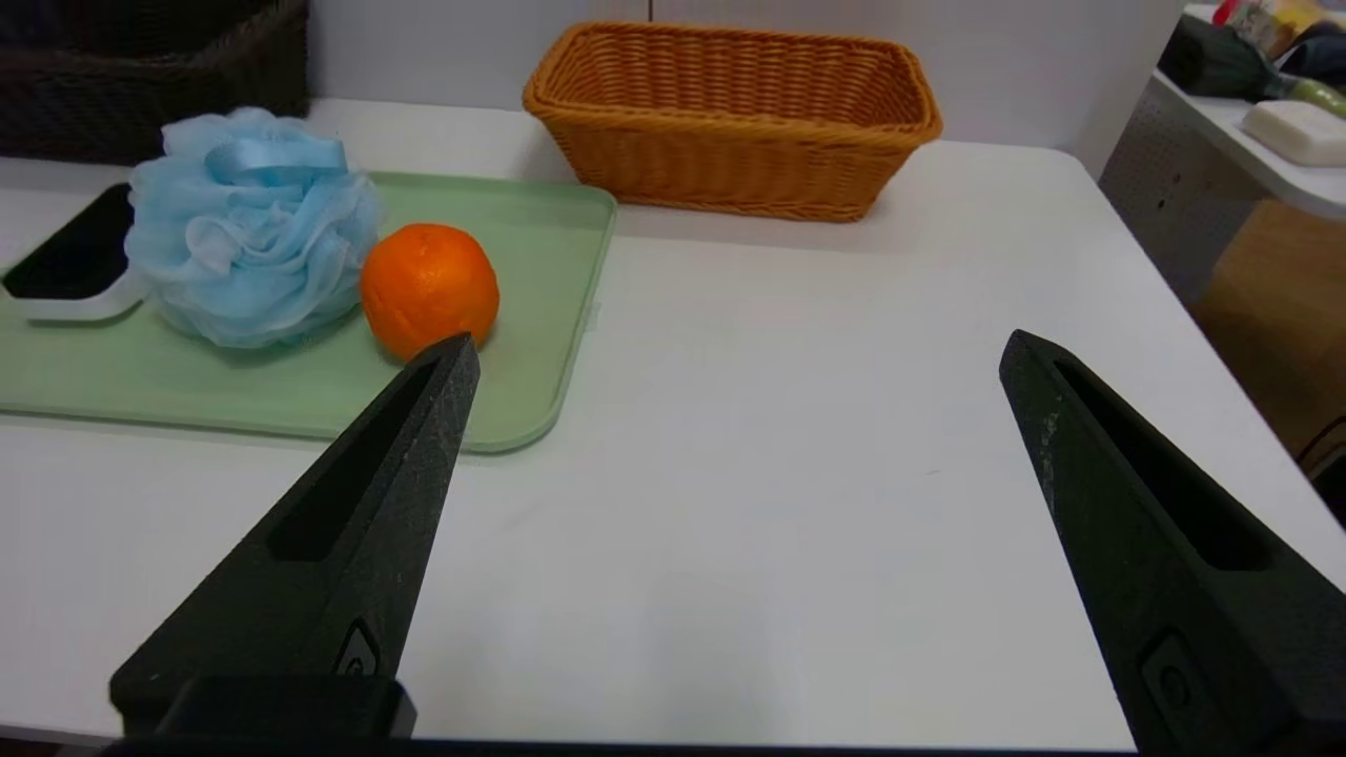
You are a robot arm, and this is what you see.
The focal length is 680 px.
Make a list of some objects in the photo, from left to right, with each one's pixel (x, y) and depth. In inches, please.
dark brown wicker basket: [81, 80], 18.6 in
orange fruit: [423, 285], 13.9 in
green tray: [546, 245], 19.4 in
brown wicker basket: [735, 121], 17.8 in
white soap bar: [1305, 134], 24.3 in

